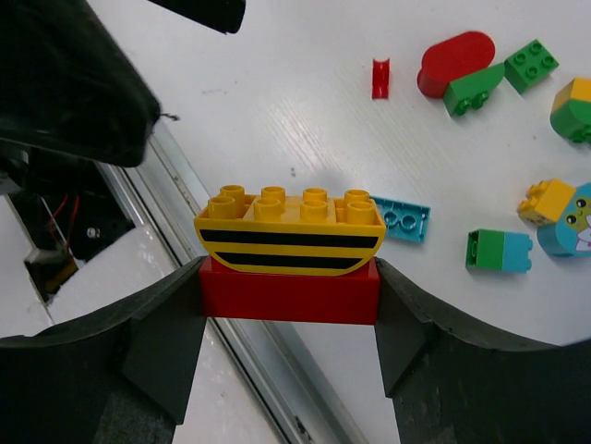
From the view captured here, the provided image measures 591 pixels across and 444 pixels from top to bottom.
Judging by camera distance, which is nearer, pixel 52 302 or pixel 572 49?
pixel 572 49

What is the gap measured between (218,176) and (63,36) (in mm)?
322

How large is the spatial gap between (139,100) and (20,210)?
1.495ft

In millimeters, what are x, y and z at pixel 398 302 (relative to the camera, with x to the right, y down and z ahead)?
(26, 23, 100)

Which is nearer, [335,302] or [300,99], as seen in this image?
[335,302]

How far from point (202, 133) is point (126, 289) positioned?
0.580ft

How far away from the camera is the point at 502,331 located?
77mm

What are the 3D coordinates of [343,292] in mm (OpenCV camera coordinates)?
(14, 25, 125)

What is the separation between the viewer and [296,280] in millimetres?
124

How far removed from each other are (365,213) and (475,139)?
26.5 cm

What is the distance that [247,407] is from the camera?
13.03 inches

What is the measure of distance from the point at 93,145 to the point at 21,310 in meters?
0.437

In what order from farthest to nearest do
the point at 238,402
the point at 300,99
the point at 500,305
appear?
the point at 300,99 > the point at 238,402 > the point at 500,305

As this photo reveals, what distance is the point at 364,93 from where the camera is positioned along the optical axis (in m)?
0.356

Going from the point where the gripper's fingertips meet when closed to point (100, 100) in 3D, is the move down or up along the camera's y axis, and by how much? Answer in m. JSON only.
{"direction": "up", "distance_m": 0.039}

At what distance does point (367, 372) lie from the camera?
0.322 m

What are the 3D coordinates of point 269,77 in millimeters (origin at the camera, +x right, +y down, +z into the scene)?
(-36, -148, 376)

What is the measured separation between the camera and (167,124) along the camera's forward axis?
0.389 meters

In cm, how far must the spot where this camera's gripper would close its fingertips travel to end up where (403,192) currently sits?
21.7

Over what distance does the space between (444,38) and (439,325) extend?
0.353 m

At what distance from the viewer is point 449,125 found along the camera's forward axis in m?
0.339

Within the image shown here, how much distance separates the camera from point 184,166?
381mm

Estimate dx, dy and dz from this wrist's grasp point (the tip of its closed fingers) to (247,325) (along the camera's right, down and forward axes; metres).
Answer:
(-0.048, 0.083, 0.202)

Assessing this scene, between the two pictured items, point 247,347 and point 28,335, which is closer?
point 247,347

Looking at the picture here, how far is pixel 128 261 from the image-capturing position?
0.366 m

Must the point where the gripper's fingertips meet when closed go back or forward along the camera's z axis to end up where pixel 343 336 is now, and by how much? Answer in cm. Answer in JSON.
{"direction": "forward", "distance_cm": 18.1}

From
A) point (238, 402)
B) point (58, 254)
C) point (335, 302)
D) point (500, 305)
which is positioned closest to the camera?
point (335, 302)
